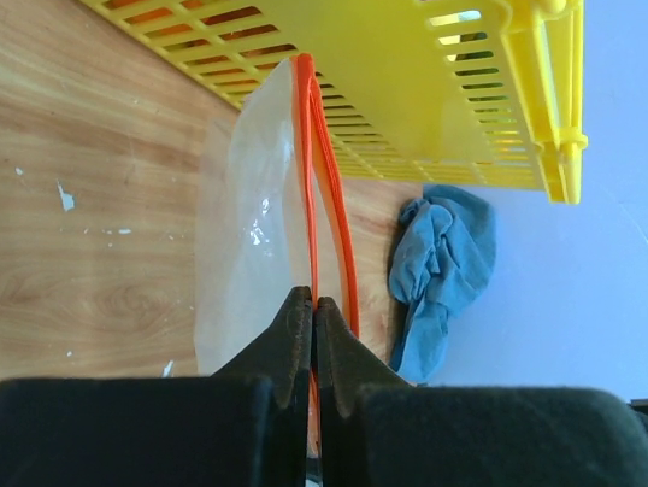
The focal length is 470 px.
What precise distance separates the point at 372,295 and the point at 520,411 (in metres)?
0.601

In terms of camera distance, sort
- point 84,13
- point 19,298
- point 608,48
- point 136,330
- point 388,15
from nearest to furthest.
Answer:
1. point 388,15
2. point 19,298
3. point 84,13
4. point 136,330
5. point 608,48

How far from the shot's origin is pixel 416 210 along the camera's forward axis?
714 mm

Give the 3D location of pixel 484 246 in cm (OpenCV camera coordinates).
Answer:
(26.3, 0.5, 77.5)

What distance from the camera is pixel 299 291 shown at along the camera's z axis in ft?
0.476

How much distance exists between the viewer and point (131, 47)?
0.970ft

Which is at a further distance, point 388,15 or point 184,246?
point 184,246

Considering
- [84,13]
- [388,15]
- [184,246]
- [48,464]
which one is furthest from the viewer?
[184,246]

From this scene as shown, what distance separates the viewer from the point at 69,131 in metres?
0.260

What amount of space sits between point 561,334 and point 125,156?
2.308 feet

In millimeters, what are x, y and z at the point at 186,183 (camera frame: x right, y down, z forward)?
(-99, -43, 337)

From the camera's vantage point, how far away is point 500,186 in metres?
0.426

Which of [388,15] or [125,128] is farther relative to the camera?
[125,128]

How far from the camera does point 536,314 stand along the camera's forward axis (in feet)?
2.510

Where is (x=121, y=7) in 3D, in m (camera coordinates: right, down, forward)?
(-0.111, -0.128, 0.253)

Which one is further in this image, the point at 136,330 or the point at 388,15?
the point at 136,330

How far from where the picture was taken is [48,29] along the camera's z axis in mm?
249

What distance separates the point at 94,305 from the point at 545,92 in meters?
0.273

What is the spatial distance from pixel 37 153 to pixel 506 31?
23.6cm

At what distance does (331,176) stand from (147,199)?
0.204m

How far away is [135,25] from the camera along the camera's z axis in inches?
10.57

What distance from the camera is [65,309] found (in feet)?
0.850

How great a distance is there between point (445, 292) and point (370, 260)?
131 mm
